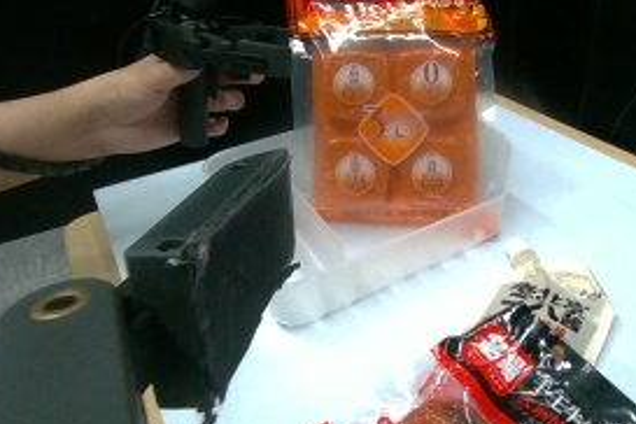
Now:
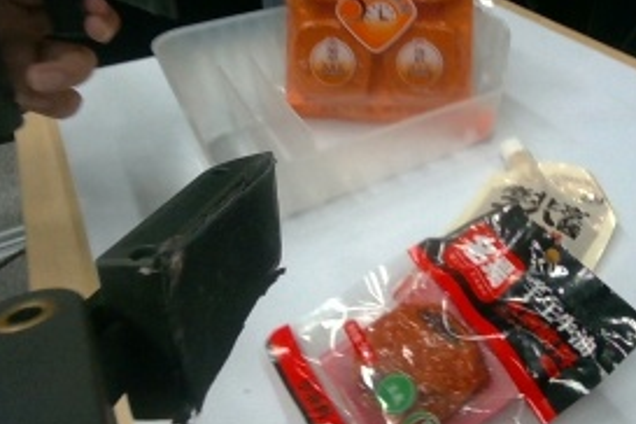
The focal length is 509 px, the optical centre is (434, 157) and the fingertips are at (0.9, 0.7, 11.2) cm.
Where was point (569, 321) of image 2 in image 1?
[575, 412]
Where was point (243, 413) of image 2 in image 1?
out of view
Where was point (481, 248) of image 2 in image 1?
[494, 345]
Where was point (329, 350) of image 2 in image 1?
out of view
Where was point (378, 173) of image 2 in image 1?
[398, 273]
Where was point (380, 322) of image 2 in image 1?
[410, 417]
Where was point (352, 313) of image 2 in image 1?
[384, 409]
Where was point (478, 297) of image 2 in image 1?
[495, 391]
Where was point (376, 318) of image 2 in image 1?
[405, 413]
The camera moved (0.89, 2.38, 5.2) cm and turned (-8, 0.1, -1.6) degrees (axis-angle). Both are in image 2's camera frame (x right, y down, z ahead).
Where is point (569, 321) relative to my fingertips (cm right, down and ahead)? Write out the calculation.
Match in image 1: (575, 412)
Lens distortion: small, but the parallax is too slight for a reliable depth
Depth ≈ 24.7 cm
Right of the camera = (x − centre x) × depth ÷ focal length = (569 − 434) × 24.7 ÷ 509 = 6.6 cm
Down from the camera = (y − centre y) × depth ÷ focal length = (321 − 157) × 24.7 ÷ 509 = 8.0 cm
From the fingertips = (right, down, depth) − fingertips = (6.6, 8.0, 24.7) − (0.9, 0.7, 11.2) = (5.7, 7.3, 13.5) cm
Between the fingers? no
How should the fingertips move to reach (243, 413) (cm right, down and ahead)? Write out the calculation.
Match in image 1: out of view, so can't triangulate
Depth ≈ 23.9 cm
Right of the camera ≈ -9.1 cm
Down from the camera ≈ 12.2 cm
From the fingertips = (right, down, depth) − fingertips = (-9.1, 12.2, 23.9) − (0.9, 0.7, 11.2) = (-10.0, 11.5, 12.7) cm
Between the fingers? no
